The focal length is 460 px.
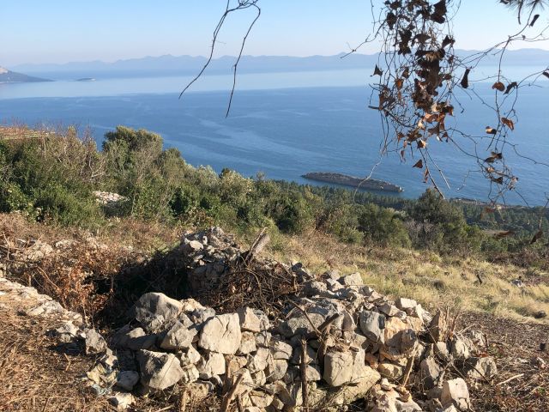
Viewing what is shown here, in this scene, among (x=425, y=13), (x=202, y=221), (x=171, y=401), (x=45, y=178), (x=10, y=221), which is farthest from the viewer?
(x=202, y=221)

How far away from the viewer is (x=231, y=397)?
3.38 meters

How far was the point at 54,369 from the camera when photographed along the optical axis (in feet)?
12.6

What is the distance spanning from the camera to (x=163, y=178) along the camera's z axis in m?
16.0

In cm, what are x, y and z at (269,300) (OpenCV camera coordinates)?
(-6, 117, 566)

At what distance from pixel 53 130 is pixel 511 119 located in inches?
616

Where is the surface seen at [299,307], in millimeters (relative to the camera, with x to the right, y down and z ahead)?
(258, 1038, 4695)

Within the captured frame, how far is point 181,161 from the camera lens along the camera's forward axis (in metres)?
26.3

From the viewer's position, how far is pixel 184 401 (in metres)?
3.79

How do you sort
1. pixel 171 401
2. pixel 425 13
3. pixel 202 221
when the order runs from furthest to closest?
1. pixel 202 221
2. pixel 171 401
3. pixel 425 13

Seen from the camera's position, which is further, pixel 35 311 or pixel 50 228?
pixel 50 228

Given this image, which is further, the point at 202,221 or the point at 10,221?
the point at 202,221

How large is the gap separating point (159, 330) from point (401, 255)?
12.1 metres

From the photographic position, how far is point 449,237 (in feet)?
72.9

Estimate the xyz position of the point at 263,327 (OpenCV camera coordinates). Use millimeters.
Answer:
(-112, 1264, 4789)

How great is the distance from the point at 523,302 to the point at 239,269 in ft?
24.5

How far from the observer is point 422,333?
5520 millimetres

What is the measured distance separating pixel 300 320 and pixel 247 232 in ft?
31.6

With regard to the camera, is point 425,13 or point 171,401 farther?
point 171,401

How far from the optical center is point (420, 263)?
14.1m

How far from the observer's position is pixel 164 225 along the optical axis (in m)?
12.3

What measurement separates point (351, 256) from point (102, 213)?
721 cm

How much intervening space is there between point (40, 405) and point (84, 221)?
304 inches
